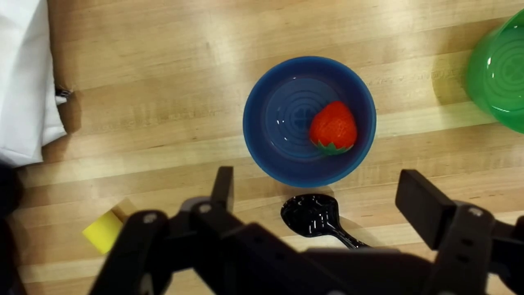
Q: Determine the physical width of the red toy strawberry at (333, 126).
A: About 4.3 cm
Q: What's the depth to the black spoon at (310, 210)?
A: About 32.6 cm
Q: Distance of the black spoon at (310, 210) relative to the green bowl at (495, 66)?
A: About 23.8 cm
